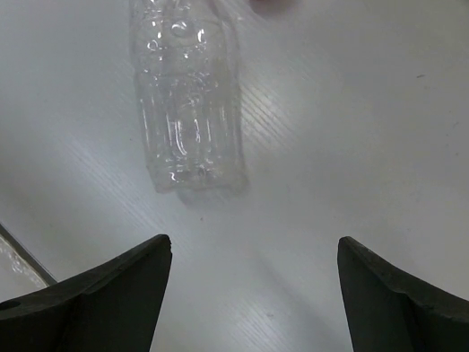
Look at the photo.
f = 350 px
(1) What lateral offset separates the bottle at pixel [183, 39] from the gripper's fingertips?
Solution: About 6 centimetres left, I think.
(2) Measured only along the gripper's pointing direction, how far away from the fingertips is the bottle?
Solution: I'd say 21 centimetres.
